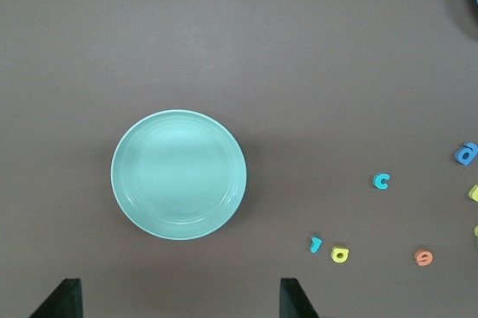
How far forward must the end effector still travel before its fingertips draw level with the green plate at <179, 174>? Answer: 35.0 cm
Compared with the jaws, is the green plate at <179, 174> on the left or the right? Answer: left
